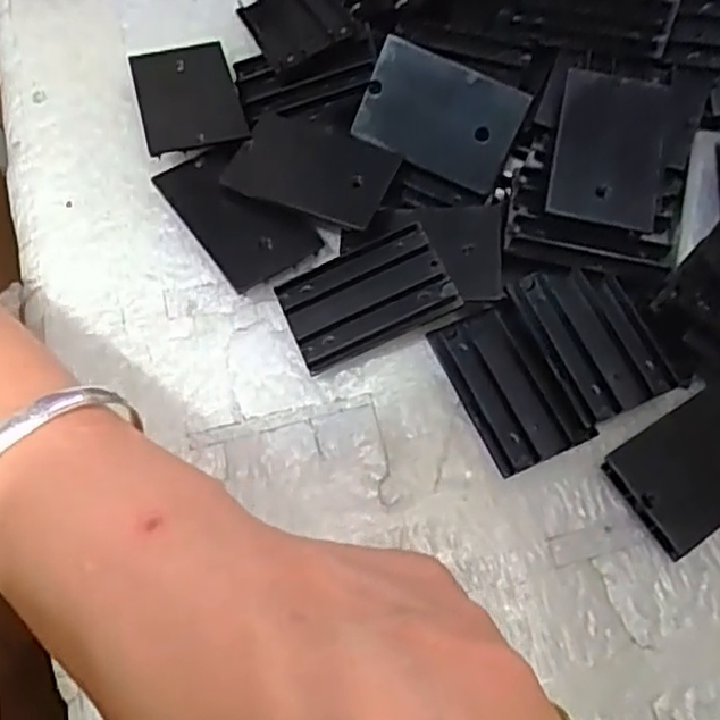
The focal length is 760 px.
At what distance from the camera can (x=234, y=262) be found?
0.263m

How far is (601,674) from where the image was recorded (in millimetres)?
219

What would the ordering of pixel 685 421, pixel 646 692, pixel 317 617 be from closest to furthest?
1. pixel 317 617
2. pixel 646 692
3. pixel 685 421

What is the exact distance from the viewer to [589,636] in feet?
0.733

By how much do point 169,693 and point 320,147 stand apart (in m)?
0.193

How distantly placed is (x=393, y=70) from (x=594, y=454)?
149 millimetres

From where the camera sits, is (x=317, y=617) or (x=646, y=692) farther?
(x=646, y=692)

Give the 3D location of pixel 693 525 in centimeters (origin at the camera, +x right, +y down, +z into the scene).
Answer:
(10.2, 5.1, 23.2)

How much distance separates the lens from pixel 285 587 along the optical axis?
15.1cm

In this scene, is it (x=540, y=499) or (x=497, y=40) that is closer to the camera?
(x=540, y=499)

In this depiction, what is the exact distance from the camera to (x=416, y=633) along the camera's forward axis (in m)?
0.158

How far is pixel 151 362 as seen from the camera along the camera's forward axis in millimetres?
247

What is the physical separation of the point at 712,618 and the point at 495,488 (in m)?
0.074

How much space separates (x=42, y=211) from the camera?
0.271 metres

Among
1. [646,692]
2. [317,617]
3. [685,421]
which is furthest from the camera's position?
[685,421]

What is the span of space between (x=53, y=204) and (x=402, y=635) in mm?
200

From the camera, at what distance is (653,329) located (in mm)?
260

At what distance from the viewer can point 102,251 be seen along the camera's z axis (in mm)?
263

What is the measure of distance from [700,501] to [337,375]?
0.121 m

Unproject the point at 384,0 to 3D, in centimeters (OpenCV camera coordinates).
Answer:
(0.9, -13.9, 29.1)

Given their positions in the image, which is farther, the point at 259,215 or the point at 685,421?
the point at 259,215

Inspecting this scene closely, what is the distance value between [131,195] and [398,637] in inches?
7.34

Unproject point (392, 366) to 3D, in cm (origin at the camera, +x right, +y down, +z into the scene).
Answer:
(1.1, 0.2, 25.4)
